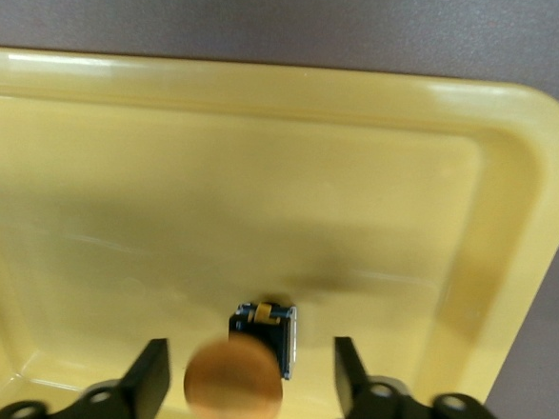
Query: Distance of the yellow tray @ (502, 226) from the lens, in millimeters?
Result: 149
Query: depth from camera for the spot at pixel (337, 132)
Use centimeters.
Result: 15.9
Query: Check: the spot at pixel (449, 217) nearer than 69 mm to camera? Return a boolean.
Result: False
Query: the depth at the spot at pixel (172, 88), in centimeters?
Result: 14.0
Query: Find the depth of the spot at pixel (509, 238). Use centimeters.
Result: 14.6
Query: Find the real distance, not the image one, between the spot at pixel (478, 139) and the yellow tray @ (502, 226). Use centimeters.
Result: 3.7
